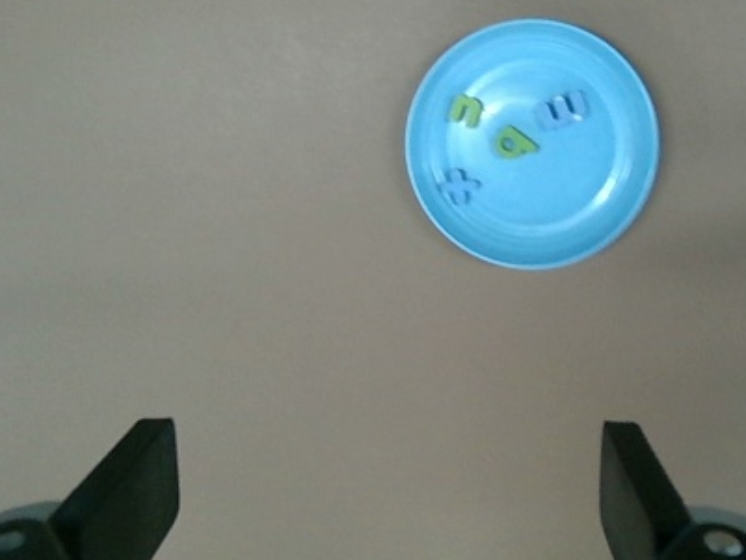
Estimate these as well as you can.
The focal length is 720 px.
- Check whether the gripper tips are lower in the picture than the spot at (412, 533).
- No.
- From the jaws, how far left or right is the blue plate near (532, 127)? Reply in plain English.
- Roughly 9.0 cm right for the blue plate.
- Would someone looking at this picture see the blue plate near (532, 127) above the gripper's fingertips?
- Yes.
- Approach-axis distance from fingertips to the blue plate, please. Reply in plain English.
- I'd say 43.3 cm.
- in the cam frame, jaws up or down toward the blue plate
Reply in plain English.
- In the picture, up.
